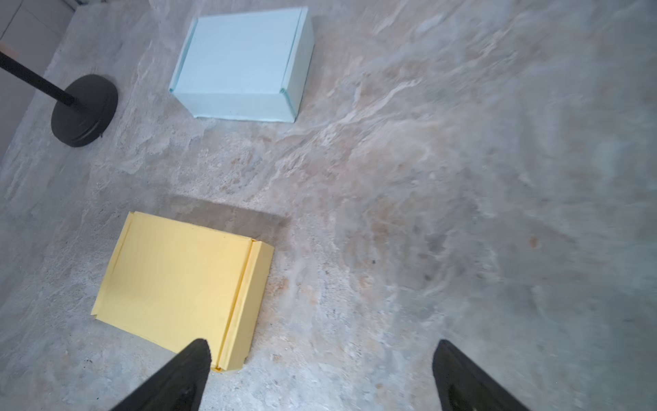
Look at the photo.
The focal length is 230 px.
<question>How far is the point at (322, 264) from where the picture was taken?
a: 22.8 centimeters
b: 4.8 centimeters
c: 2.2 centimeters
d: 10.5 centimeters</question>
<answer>a</answer>
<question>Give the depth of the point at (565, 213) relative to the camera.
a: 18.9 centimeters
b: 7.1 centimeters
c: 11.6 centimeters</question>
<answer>a</answer>
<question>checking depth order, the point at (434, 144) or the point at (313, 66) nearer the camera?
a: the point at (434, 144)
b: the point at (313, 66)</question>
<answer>a</answer>
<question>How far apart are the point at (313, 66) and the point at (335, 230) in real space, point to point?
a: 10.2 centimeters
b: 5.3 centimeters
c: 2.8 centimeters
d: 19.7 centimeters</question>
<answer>d</answer>
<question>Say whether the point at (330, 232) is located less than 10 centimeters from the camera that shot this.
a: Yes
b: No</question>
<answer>b</answer>
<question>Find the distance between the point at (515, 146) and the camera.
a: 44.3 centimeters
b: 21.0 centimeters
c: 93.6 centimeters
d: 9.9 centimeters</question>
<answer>b</answer>
